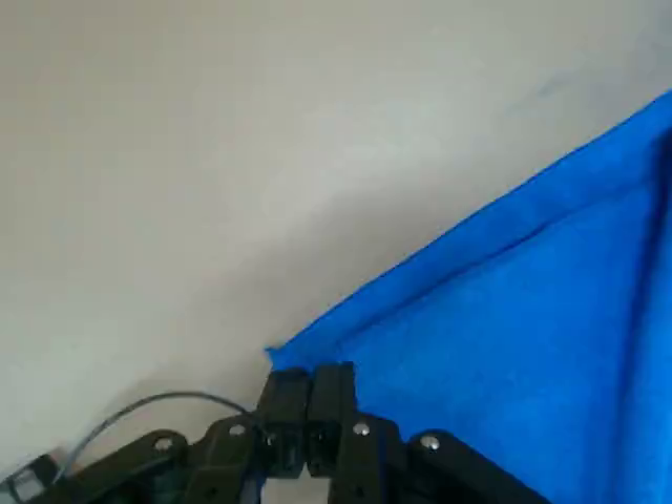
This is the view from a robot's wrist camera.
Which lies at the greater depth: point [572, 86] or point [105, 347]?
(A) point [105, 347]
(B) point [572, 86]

A

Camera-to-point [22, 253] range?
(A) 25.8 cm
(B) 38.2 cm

A

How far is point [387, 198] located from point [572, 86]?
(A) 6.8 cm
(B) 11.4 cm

B

